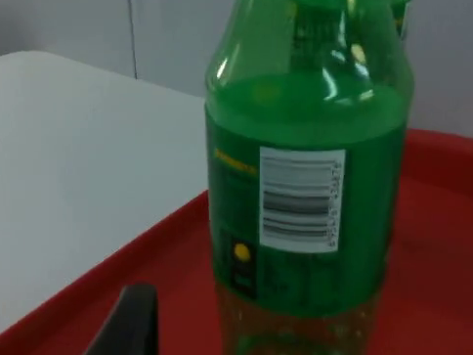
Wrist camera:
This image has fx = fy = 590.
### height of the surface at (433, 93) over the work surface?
6.2 centimeters.

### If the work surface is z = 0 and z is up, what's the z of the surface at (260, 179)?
14.1 centimeters.

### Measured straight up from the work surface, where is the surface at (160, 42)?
5.3 centimeters.

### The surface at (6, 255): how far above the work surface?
0.0 centimeters.

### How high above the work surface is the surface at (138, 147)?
0.0 centimeters.

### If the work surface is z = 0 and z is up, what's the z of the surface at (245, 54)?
17.2 centimeters.

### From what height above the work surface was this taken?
22.6 centimeters.

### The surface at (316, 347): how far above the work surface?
7.6 centimeters.

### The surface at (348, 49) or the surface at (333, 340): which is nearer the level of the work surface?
The surface at (333, 340).

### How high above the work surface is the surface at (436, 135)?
3.1 centimeters.

